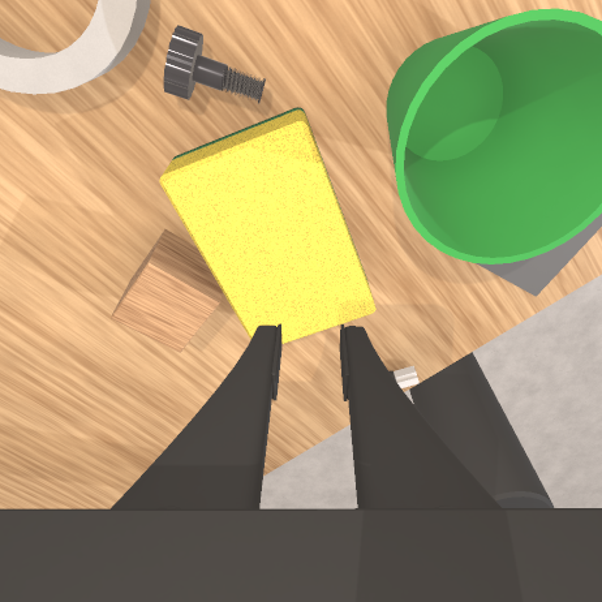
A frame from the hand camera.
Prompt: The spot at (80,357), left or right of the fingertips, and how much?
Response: left 16 centimeters

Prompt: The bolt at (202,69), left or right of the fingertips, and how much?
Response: left 5 centimeters

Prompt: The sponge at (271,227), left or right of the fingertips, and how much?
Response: left 2 centimeters

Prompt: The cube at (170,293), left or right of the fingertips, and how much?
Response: left 7 centimeters

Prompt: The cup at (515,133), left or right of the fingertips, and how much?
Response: right 10 centimeters

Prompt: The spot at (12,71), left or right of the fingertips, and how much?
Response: left 13 centimeters

